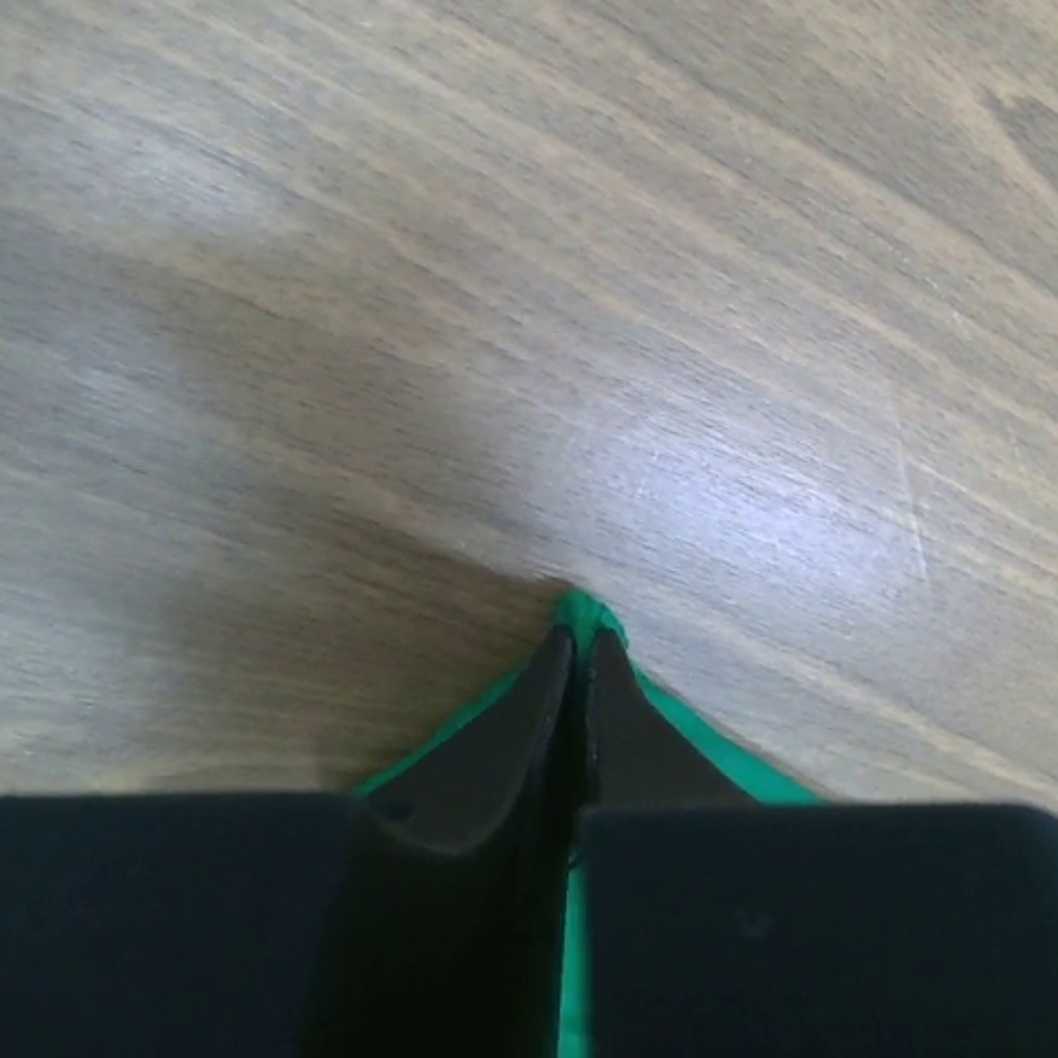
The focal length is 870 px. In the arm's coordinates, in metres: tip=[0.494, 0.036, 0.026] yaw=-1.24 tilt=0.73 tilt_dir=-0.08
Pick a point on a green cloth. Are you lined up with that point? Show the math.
Green cloth: at (580, 611)
Spot straight below the gripper: (570, 636)
Error right in the picture ≈ 0.002 m
Error up in the picture ≈ 0.005 m
Picture right, in the arm's axes = (cos(yaw), sin(yaw)) = (cos(-1.24), sin(-1.24)) = (0.325, -0.946)
Picture up, in the arm's axes = (-sin(yaw), cos(yaw)) = (0.946, 0.325)
Move = error right × picture right + error up × picture up = 0.002 × (0.325, -0.946) + 0.005 × (0.946, 0.325) = (0.005, 0.000) m
Goal = tip + move = (0.494, 0.036) + (0.005, 0.000) = (0.499, 0.036) m
Distance to move = √(0.005² + 0.000²) = 0.005 m
Lined up (within 0.02 m)? 0.005 < 0.02, so yes
